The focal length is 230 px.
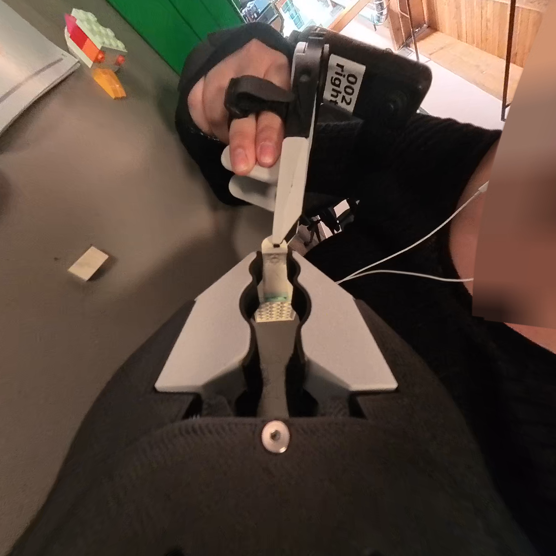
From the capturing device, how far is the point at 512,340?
8.38 inches

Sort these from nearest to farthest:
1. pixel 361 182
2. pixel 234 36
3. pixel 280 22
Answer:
pixel 234 36, pixel 361 182, pixel 280 22

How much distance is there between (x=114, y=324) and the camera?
110 mm

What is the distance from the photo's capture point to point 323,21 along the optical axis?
4.677 metres

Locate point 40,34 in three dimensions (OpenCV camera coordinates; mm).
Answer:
(-156, -160, 153)

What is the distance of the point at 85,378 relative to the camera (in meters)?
0.093

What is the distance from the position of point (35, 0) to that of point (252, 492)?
0.313 metres

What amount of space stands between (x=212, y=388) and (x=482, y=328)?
0.868 ft

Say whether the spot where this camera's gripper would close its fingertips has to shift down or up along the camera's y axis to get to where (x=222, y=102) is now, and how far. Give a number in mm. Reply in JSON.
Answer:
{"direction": "up", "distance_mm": 110}

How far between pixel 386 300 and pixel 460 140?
0.683 ft

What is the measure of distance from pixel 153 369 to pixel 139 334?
0.059 meters

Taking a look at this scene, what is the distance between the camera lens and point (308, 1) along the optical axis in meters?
4.673

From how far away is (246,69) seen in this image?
16.2cm

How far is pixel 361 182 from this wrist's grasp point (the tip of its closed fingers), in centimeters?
26.9

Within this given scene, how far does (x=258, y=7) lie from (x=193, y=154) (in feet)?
17.742

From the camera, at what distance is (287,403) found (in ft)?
0.596

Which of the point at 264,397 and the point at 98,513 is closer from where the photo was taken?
the point at 98,513

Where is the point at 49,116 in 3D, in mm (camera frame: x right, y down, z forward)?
(-130, -92, 132)

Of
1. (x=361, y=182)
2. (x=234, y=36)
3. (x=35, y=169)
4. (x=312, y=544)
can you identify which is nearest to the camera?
(x=312, y=544)

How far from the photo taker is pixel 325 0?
15.443 feet

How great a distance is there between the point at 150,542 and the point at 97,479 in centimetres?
1.9

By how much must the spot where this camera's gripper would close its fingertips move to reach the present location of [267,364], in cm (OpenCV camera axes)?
(-0.9, 8.3, 3.2)

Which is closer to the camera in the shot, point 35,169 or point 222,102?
point 35,169

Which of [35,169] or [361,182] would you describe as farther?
[361,182]

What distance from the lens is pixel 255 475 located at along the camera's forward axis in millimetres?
45

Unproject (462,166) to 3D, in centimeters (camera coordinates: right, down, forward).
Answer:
(21.0, -12.8, 26.6)

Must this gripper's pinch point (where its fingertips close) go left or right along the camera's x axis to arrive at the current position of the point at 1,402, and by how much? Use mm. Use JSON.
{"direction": "left", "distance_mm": 87}
